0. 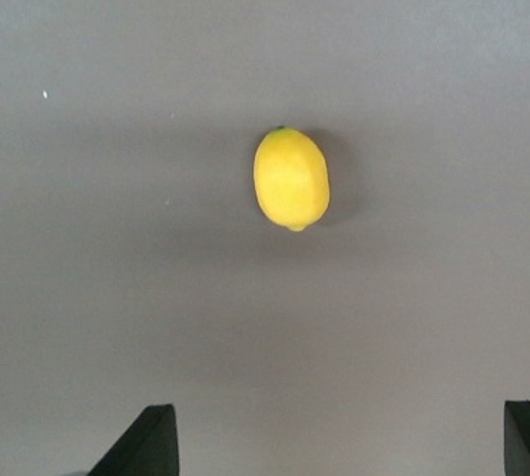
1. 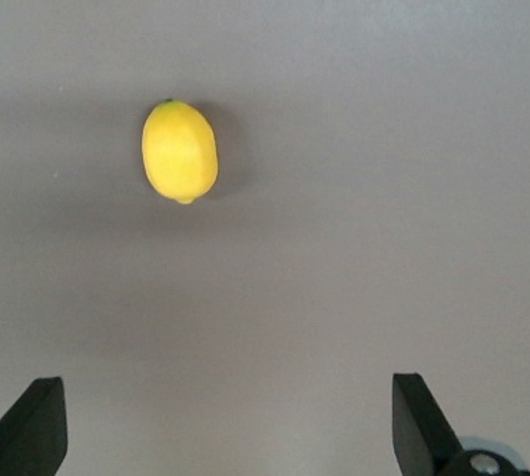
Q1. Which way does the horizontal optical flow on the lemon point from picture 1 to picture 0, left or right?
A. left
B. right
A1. B. right

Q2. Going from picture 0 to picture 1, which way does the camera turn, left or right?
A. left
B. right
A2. B. right

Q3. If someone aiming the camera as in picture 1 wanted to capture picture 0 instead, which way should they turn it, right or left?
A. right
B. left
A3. B. left

